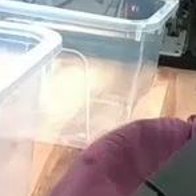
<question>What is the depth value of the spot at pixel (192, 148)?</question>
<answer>9 cm</answer>
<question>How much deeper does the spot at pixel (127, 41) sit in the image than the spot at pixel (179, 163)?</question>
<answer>36 cm</answer>
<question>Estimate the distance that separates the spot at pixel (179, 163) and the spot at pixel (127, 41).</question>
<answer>37 cm</answer>
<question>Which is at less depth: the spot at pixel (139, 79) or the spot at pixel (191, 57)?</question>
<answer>the spot at pixel (139, 79)</answer>
